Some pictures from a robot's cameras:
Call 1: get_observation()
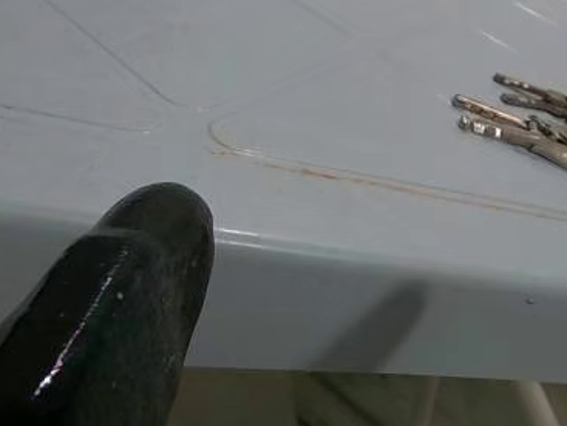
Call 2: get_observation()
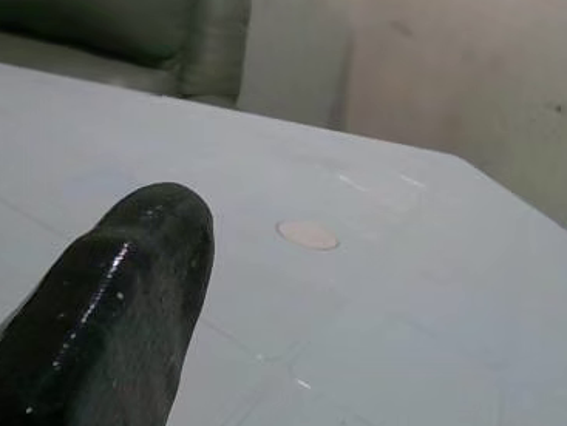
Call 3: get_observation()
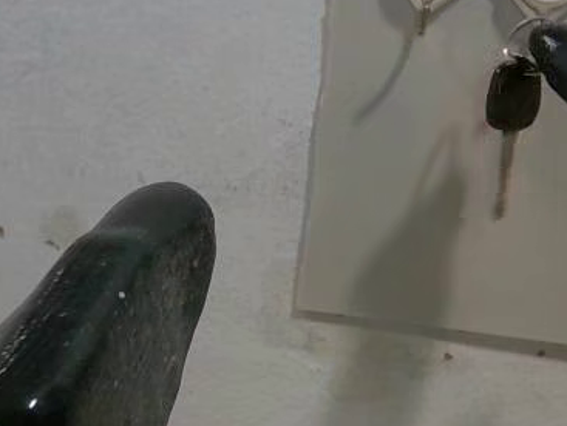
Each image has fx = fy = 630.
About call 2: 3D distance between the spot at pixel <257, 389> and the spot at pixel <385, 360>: 8.4 centimetres.
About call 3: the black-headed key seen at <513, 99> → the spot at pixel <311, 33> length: 11.4 centimetres.
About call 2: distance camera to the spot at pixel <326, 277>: 42.5 centimetres.
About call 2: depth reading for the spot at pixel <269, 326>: 34.7 centimetres.
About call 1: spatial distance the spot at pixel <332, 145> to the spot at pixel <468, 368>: 7.5 centimetres.
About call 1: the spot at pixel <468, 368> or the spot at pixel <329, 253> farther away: The spot at pixel <468, 368>.
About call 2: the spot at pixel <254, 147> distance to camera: 69.8 centimetres.
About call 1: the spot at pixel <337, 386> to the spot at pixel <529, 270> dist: 92.5 centimetres.
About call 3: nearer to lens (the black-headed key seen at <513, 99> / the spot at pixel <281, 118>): The black-headed key seen at <513, 99>.
